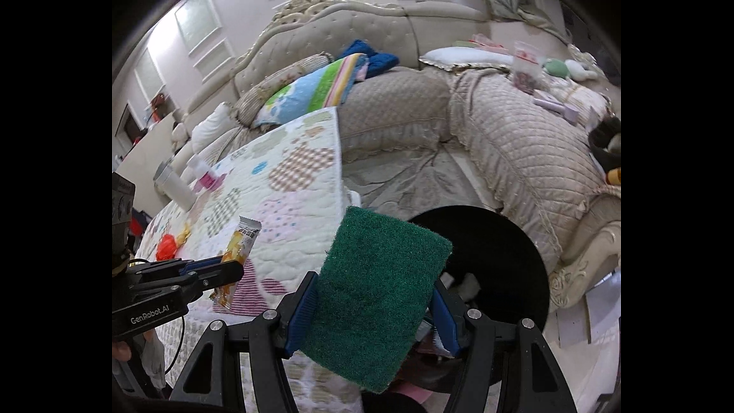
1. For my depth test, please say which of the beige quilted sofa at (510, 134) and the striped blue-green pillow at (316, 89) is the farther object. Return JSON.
{"answer": "striped blue-green pillow"}
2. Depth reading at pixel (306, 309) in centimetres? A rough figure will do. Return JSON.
{"answer_cm": 9}
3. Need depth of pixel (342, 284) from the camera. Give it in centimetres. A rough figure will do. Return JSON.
{"answer_cm": 10}
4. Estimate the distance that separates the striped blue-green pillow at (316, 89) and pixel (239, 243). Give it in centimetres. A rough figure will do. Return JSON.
{"answer_cm": 95}
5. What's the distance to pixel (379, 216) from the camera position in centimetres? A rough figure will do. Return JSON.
{"answer_cm": 11}
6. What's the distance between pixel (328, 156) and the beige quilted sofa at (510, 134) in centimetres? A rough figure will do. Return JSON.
{"answer_cm": 60}
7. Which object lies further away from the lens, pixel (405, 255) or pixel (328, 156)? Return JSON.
{"answer": "pixel (328, 156)"}
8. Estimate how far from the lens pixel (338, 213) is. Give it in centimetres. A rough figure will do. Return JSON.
{"answer_cm": 24}
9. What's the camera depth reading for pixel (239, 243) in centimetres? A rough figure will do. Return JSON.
{"answer_cm": 15}
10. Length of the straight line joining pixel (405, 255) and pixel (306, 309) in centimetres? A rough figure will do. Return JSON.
{"answer_cm": 6}
